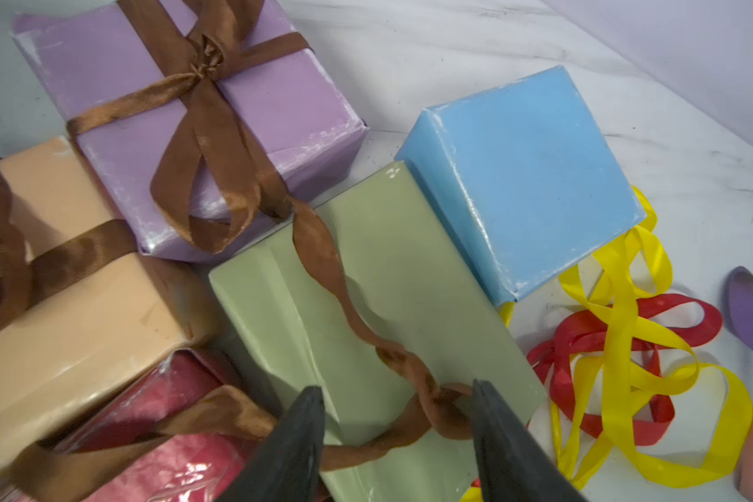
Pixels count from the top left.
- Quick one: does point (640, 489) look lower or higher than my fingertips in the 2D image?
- Lower
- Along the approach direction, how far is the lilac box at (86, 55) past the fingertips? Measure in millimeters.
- 116 mm
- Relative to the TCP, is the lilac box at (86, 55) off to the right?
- No
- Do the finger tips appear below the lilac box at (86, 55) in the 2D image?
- Yes
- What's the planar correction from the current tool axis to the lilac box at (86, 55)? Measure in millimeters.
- 166 mm to the left and 95 mm up
